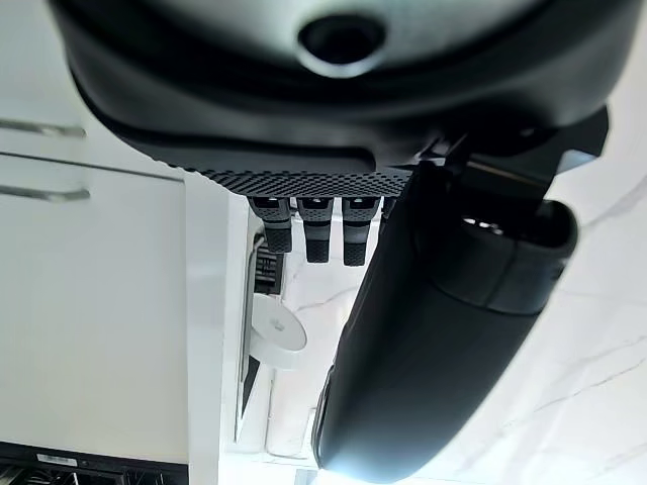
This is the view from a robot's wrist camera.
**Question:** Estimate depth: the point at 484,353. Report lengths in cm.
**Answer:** 6.6

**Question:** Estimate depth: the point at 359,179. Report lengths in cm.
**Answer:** 9.1

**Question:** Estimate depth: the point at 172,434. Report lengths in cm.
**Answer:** 45.4

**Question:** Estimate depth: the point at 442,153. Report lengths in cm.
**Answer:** 6.4

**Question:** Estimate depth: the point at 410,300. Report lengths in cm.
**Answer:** 6.3

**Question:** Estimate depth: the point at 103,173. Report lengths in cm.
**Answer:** 30.7

